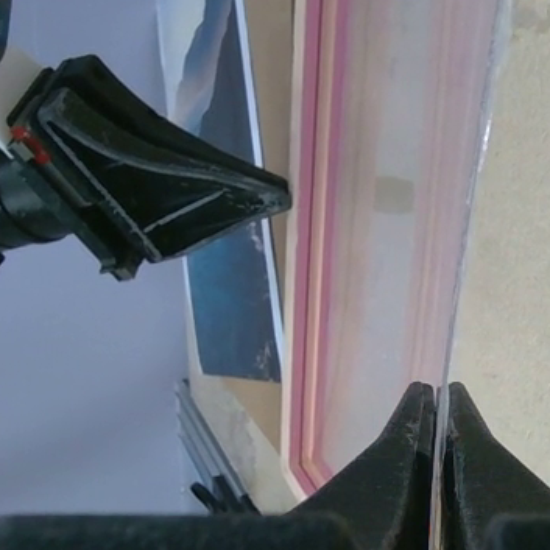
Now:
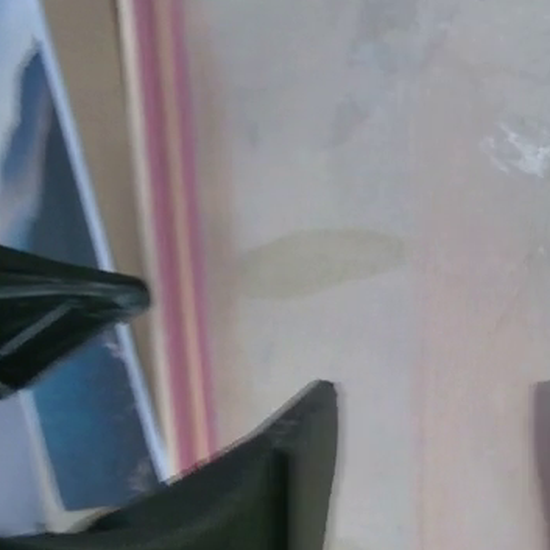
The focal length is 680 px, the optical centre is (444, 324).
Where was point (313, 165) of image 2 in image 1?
[439, 104]
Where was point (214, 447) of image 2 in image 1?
[323, 346]
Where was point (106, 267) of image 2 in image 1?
[258, 164]
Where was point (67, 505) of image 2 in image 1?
[205, 369]
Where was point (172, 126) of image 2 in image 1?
[326, 47]
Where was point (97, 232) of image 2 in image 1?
[254, 133]
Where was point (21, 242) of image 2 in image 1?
[194, 128]
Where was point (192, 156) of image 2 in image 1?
[340, 77]
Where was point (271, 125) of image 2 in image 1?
[409, 60]
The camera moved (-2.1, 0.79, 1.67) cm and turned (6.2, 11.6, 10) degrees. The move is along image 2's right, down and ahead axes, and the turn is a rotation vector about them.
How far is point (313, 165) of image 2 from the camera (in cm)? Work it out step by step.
In image 1: (439, 104)
Lens distortion: small
Without the rotation = (439, 104) rotated by (-6.2, -11.6, -10) degrees = (270, 194)
Parallax in x = 270 - 313 = -43 px
Pixels from centre = 270 - 444 = -174 px
Depth = (focal length * move right - pixels from centre * move ahead) / parallax = (680 * (-2.1) - (-174) * 1.67) / (-43) = (-1428 - (-290.58)) / (-43) = -1137.42 / (-43) = 26.5 cm
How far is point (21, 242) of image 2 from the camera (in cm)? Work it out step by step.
In image 1: (194, 128)
Lens distortion: too large to triangulate
Estimated depth: about 54.3 cm
